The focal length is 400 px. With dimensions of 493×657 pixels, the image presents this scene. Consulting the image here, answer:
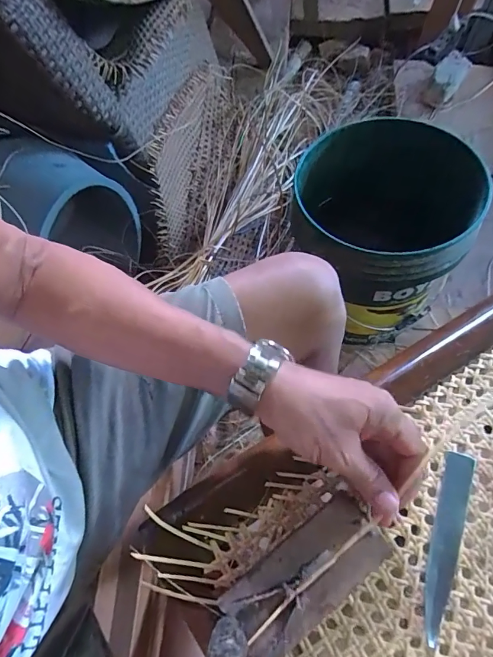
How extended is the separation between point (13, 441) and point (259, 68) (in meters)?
1.211

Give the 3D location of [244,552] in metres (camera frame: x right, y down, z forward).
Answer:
(-0.002, 0.186, 0.330)

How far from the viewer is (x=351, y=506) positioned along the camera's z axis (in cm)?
31.8

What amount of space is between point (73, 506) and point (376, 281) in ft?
1.595

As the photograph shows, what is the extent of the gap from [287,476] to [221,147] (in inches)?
31.18

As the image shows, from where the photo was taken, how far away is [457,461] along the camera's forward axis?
0.342 metres

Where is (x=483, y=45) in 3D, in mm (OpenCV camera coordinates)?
(637, -760, 1093)

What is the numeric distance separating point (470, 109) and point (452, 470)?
110.3 cm

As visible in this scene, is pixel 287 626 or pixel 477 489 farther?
pixel 477 489

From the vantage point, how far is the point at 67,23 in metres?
0.526

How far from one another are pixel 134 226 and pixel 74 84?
0.232 meters

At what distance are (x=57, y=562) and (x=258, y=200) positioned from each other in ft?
2.534

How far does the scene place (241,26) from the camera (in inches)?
46.52

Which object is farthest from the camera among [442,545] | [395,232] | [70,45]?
[395,232]

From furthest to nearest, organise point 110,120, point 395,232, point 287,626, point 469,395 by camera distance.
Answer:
point 395,232 → point 110,120 → point 469,395 → point 287,626

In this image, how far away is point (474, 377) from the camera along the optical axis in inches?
14.41

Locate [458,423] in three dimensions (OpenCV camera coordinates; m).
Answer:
(0.187, 0.084, 0.353)

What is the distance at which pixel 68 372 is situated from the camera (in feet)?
1.334

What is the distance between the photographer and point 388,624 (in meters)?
0.304

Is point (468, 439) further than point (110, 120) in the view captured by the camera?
No

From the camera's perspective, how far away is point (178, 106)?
0.801m

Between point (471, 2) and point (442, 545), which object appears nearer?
point (442, 545)

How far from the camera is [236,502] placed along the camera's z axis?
13.55 inches
